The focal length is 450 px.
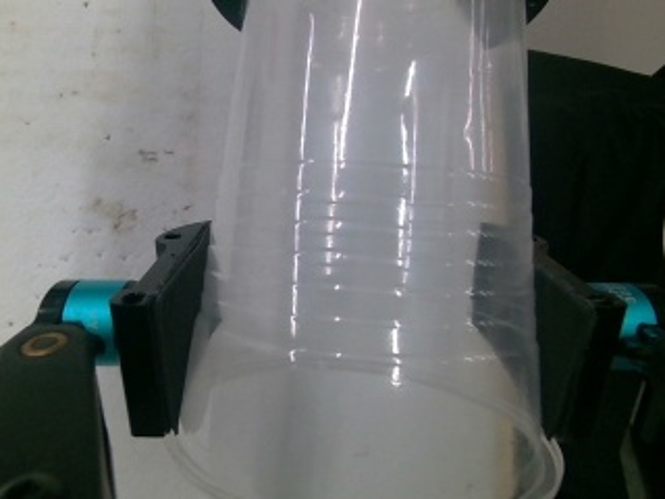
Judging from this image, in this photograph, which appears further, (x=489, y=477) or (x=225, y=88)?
(x=225, y=88)

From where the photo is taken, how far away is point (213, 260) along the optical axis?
0.309 feet

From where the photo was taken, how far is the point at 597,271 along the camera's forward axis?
36.5 centimetres

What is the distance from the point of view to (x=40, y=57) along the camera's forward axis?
0.677 ft

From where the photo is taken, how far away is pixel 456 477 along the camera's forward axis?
0.268 feet

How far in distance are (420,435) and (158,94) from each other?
19.5 cm

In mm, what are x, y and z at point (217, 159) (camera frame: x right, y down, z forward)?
(-54, -43, 209)

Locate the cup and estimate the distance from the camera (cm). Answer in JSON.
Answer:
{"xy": [364, 156], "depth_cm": 8.6}

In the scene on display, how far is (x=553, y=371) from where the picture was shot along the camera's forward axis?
8.3 centimetres

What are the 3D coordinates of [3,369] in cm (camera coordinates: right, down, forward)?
(-4.6, 1.7, 5.9)

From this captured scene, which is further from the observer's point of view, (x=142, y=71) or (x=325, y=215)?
(x=142, y=71)

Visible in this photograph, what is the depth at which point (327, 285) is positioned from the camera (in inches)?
3.32

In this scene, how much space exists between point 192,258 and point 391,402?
0.154 ft

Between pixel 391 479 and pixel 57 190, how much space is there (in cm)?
19.3

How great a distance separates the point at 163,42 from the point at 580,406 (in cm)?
22.4

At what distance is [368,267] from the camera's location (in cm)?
8.4

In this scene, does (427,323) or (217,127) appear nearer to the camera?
(427,323)

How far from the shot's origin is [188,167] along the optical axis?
0.21m
